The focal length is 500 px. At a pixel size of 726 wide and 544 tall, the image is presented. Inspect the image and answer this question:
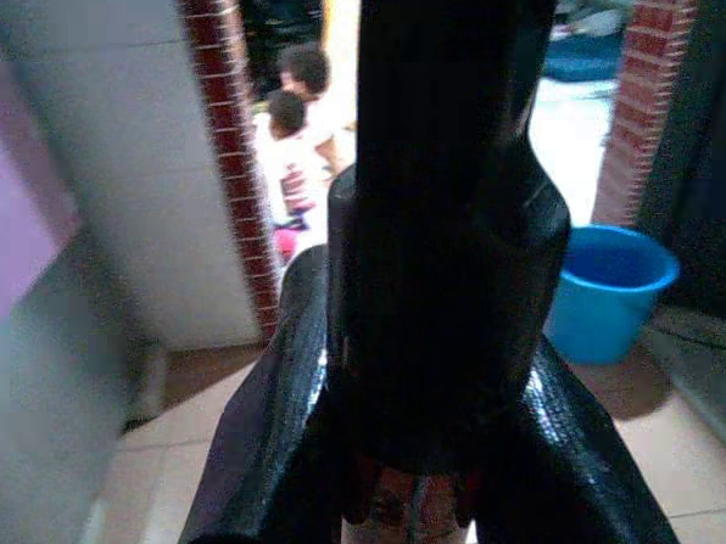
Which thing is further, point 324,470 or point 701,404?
point 701,404

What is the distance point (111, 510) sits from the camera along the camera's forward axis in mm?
898

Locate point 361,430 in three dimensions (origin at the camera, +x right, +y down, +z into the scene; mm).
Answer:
(0, 20, 62)

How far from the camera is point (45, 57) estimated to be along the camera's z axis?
0.846 metres

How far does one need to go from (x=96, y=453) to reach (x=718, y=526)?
1063 mm

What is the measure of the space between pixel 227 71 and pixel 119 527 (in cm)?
82.8

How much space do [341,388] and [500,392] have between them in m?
0.019

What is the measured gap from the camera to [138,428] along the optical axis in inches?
40.66

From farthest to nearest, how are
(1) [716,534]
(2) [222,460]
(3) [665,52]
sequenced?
(3) [665,52], (1) [716,534], (2) [222,460]

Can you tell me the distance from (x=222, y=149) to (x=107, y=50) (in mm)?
243

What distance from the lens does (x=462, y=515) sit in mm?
70

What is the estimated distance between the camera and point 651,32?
3.293ft

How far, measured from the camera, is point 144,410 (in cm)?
103.4

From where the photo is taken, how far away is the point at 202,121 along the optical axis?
3.012ft

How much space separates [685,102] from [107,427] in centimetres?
128.0

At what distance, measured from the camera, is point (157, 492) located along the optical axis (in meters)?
0.920

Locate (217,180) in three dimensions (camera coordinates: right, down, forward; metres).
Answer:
(-0.286, -0.180, 0.982)

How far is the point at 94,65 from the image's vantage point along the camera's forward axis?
85.7 cm

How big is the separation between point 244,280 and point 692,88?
99.8 centimetres

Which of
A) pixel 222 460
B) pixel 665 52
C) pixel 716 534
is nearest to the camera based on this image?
pixel 222 460

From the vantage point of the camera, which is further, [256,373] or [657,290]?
[657,290]

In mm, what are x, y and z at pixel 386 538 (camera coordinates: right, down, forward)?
(4, 40, 74)

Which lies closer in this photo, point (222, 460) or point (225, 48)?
point (222, 460)
